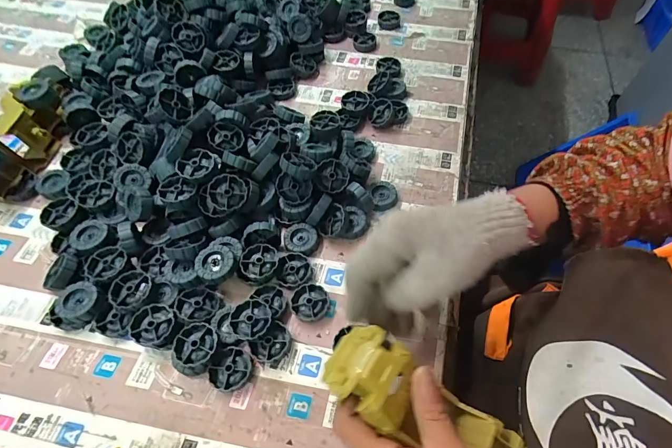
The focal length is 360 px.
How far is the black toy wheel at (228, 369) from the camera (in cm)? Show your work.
Edges: (208, 370), (254, 370)
True span ~ 4.4 cm
Span in the image = 254 - 208 = 46 px
Distance from the camera = focal length * true span / span in the image = 360 * 4.4 / 46 = 34.4 cm
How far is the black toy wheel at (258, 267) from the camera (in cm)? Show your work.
Edges: (238, 264), (278, 264)
True span ~ 4.3 cm
Span in the image = 278 - 238 = 40 px
Distance from the camera = focal length * true span / span in the image = 360 * 4.3 / 40 = 38.7 cm
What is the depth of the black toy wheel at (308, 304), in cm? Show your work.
Edges: (290, 302), (330, 302)
True span ~ 4.2 cm
Span in the image = 330 - 290 = 40 px
Distance from the camera = focal length * true span / span in the image = 360 * 4.2 / 40 = 37.8 cm
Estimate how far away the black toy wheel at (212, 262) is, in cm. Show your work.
Edges: (194, 264), (236, 264)
True span ~ 4.4 cm
Span in the image = 236 - 194 = 42 px
Distance from the camera = focal length * true span / span in the image = 360 * 4.4 / 42 = 37.7 cm
